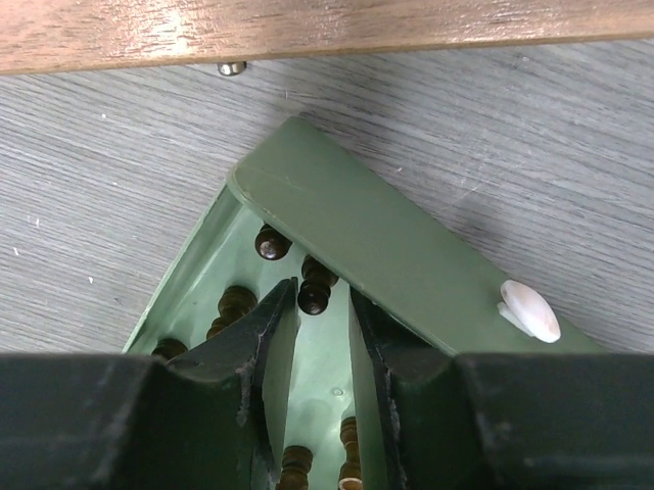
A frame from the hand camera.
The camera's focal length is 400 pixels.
**Question:** How far is point x=122, y=244 from where the picture was taken in cm?
**Answer:** 16.8 cm

**Question:** Not the pixel distance, the real one: how far is the tray wall located at x=388, y=245 from point x=434, y=97 in cm?
**Answer:** 5.4 cm

**Question:** So which is further, point x=38, y=99 or the tray wall located at x=388, y=245?
**Answer:** Point x=38, y=99

**Question:** Along the viewing direction, how far away is point x=625, y=83 in cm?
**Answer:** 11.8 cm

**Question:** Which is more close to camera, point x=352, y=149 or point x=196, y=59?
**Answer:** Point x=196, y=59

**Question:** Can you see whether point x=37, y=402 or point x=434, y=97 is farther from the camera?
**Answer:** Point x=434, y=97

